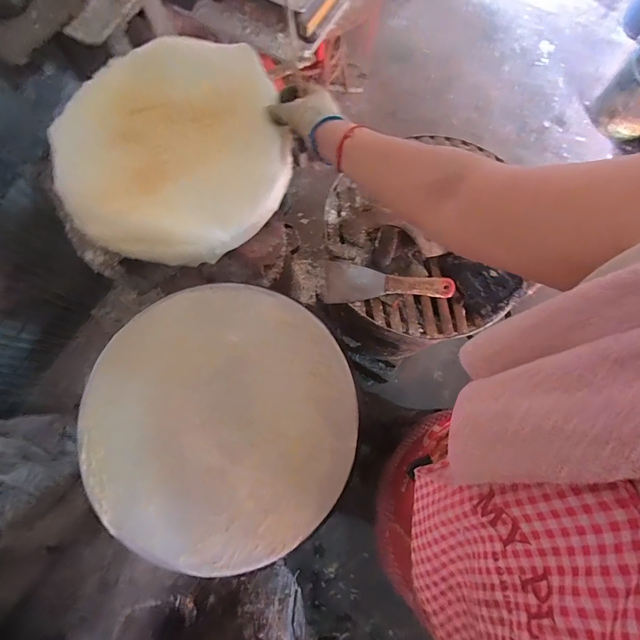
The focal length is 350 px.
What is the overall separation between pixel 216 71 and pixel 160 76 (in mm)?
103

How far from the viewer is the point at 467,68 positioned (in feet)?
5.836

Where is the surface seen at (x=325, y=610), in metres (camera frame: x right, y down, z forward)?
(0.019, 0.959, 1.159)

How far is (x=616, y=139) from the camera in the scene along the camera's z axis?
1663 millimetres

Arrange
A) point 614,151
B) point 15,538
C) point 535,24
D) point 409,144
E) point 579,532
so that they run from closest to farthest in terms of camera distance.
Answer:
point 579,532 → point 409,144 → point 15,538 → point 614,151 → point 535,24

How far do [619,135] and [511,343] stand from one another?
211.5 cm

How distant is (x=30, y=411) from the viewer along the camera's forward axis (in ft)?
4.610

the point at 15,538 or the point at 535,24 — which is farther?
the point at 535,24

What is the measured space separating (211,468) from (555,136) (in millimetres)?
2043

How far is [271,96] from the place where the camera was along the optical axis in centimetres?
58.3

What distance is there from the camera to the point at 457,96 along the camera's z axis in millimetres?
1706

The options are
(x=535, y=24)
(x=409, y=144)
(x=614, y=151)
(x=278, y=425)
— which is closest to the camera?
(x=409, y=144)

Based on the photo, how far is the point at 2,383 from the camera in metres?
1.302

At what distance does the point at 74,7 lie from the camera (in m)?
0.803

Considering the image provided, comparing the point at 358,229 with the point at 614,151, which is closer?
the point at 358,229

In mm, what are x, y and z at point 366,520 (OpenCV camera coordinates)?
(161, 695, 1218)

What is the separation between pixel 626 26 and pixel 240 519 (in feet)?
9.211

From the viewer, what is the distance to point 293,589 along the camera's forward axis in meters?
0.815

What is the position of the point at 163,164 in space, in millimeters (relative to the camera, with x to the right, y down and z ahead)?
(-251, -249, 565)

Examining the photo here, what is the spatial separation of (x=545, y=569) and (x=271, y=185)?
1.892ft

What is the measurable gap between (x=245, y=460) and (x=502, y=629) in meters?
0.320

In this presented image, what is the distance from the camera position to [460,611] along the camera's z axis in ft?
0.917

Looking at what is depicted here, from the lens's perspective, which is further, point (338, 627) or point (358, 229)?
point (338, 627)
